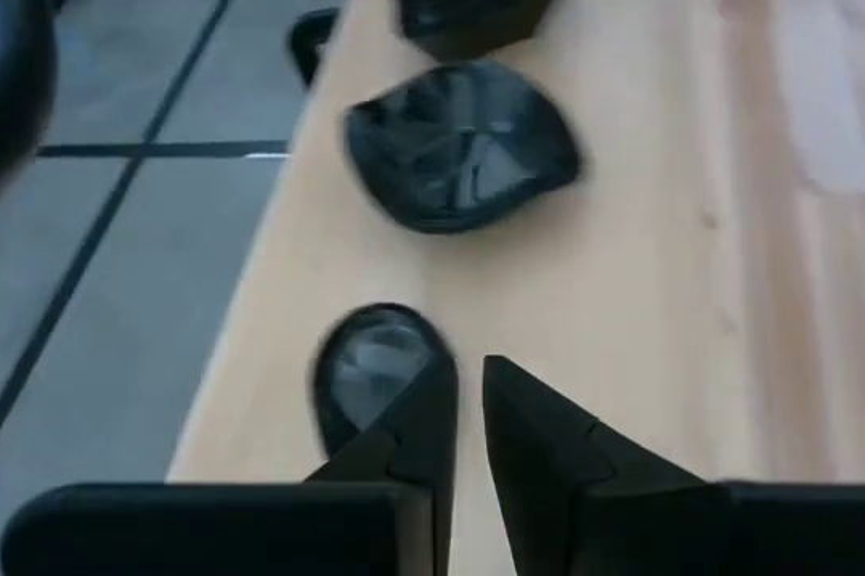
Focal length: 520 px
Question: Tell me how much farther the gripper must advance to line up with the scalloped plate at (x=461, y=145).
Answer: 0.136 m.

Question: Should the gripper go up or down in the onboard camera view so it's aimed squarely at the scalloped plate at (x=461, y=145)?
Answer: Up.

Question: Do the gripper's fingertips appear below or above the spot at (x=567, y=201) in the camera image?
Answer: Below.

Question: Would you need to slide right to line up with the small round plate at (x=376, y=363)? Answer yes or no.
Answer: No.

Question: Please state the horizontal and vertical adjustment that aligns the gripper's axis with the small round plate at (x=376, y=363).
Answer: Left: 0.028 m; down: 0.035 m.

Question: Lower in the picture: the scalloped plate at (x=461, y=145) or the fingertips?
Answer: The fingertips.

